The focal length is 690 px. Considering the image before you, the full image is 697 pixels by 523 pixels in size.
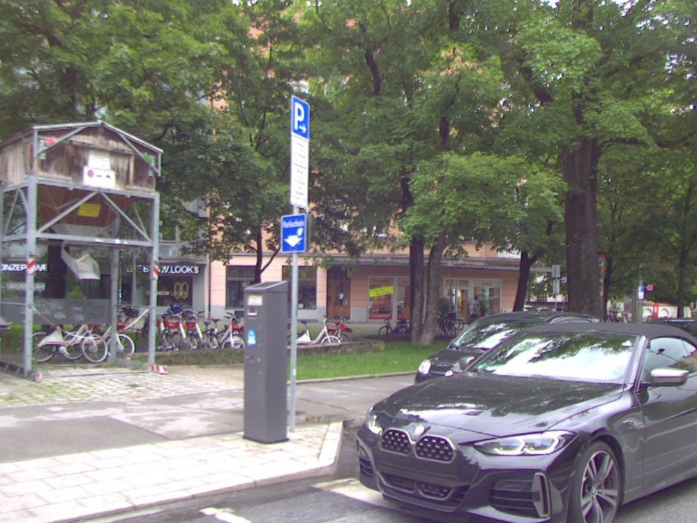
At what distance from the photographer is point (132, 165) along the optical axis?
41.9ft

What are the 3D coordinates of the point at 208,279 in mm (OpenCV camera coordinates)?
(-8681, 1074, 42481)

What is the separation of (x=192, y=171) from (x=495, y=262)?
1234 inches

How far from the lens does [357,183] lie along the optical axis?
2227 cm

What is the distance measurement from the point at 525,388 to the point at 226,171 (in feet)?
39.6

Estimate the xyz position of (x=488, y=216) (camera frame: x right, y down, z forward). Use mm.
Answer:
(3239, -993, 16585)

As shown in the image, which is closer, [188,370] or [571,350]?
[571,350]

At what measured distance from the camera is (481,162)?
1625 centimetres

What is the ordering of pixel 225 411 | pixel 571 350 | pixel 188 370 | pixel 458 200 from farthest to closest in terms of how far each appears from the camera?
pixel 458 200 > pixel 188 370 > pixel 225 411 > pixel 571 350

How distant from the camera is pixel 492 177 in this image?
16898 mm

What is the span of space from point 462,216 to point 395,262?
2271 cm

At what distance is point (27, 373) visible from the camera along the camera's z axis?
36.8 feet

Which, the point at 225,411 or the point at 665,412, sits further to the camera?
the point at 225,411

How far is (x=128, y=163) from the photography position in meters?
12.7

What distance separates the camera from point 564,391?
495cm

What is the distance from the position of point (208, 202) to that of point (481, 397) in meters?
12.3

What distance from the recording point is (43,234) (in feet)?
37.7

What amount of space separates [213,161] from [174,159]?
2.92ft

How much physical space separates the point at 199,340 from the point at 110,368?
450 cm

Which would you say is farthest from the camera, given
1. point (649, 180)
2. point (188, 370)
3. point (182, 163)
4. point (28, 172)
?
point (649, 180)

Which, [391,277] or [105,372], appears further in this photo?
[391,277]

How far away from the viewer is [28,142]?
11611 millimetres

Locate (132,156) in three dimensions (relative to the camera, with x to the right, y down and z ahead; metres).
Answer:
(-4.01, -1.87, 12.76)
